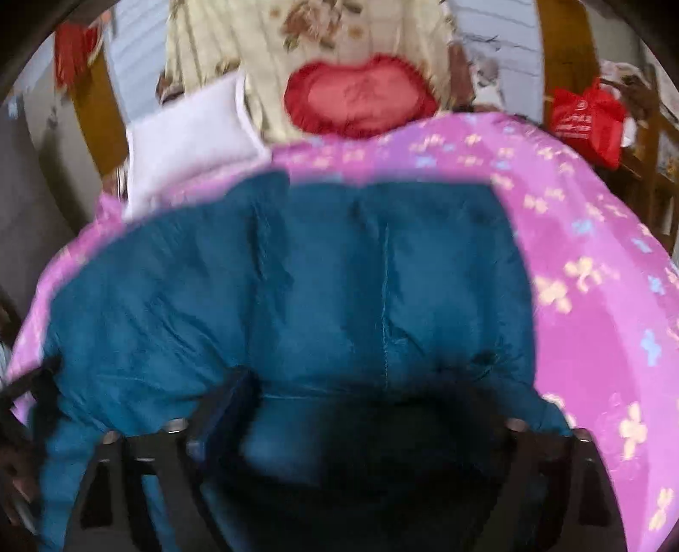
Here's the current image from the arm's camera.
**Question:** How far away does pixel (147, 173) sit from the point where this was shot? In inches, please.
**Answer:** 20.5 in.

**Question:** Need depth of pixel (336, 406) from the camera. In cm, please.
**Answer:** 11.5 cm.

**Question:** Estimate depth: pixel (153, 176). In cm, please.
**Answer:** 52.1 cm.

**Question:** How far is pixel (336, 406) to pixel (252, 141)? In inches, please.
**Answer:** 25.7 in.

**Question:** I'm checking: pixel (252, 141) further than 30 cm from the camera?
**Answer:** Yes.

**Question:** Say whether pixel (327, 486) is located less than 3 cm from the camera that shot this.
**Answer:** No.

